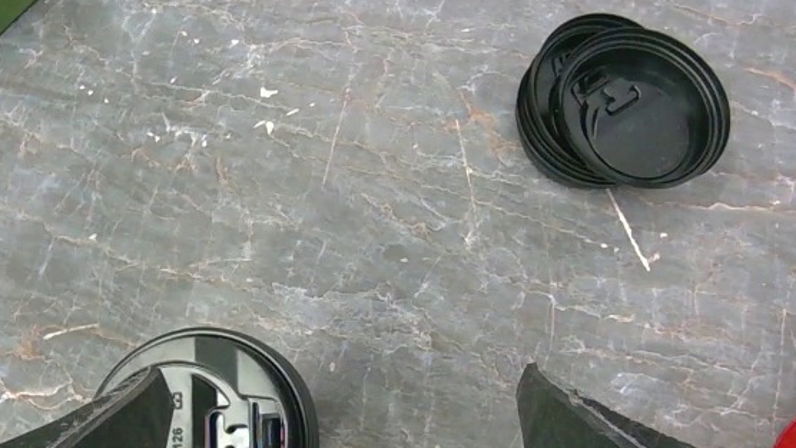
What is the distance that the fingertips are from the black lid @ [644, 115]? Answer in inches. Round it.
11 inches.
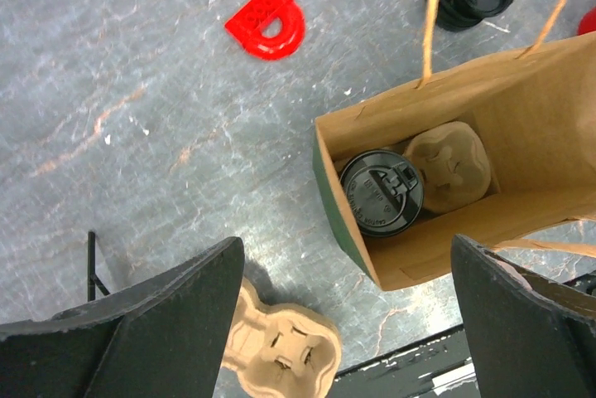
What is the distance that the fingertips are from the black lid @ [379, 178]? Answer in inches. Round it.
8 inches.
